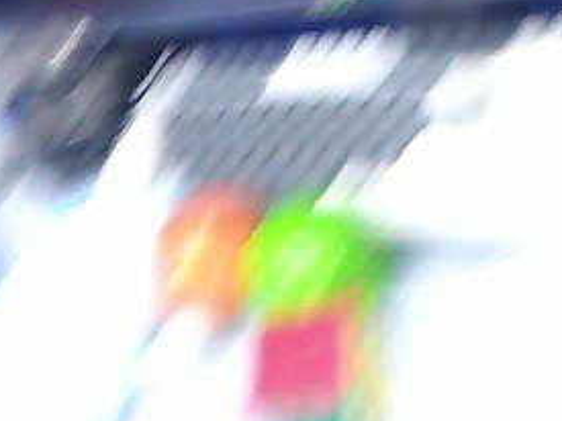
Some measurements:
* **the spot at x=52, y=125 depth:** 73.6 cm.
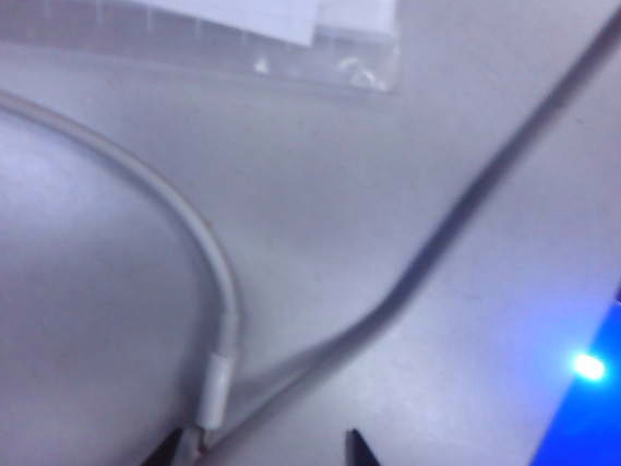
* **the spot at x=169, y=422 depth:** 13.8 cm.
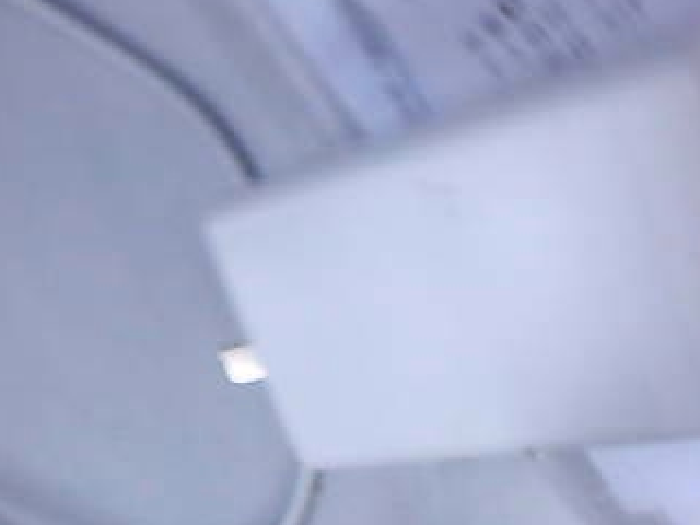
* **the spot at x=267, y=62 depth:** 16.4 cm.
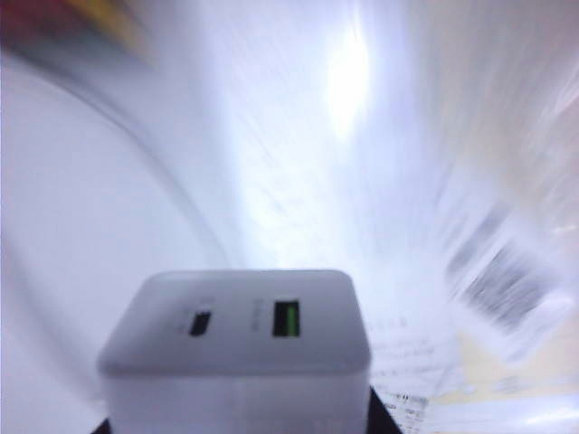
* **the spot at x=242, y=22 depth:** 19.3 cm.
